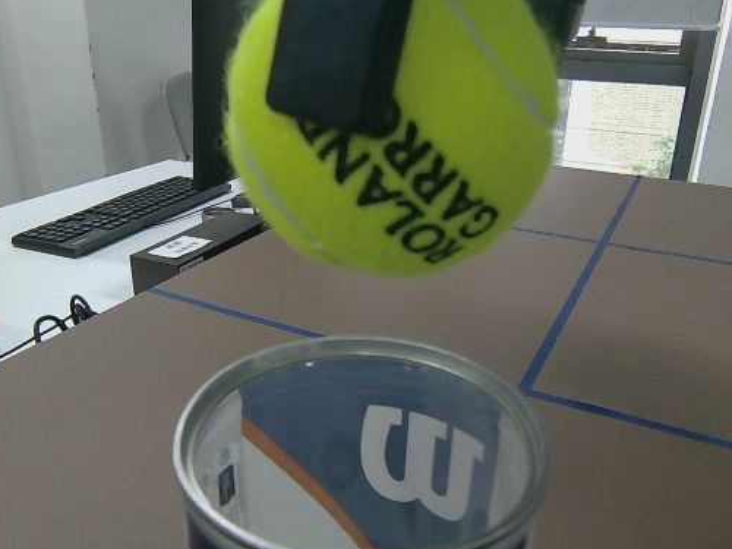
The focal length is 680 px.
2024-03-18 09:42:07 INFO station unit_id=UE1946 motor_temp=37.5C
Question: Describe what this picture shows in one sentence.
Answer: A gripper holds a yellow-green tennis ball above an open clear can on a brown table marked with blue lines, with a keyboard on a white desk and a window in the background.

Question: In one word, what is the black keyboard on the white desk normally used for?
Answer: Typing

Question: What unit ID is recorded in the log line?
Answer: The unit ID is UE1946.

Question: I want to know how far the spot at (649, 514) is from the tennis ball located at (454, 116). Round it.
Answer: About 40 cm

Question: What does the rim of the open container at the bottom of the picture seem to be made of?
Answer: The rim seems to be made of silvery metal.

Question: Which is nearer in depth, the tennis ball located at (454, 116) or the spot at (633, 271)?
Answer: The tennis ball located at (454, 116)

Question: Compute the depth of the spot at (106, 441) in camera coordinates. Round it.
Answer: About 48 cm

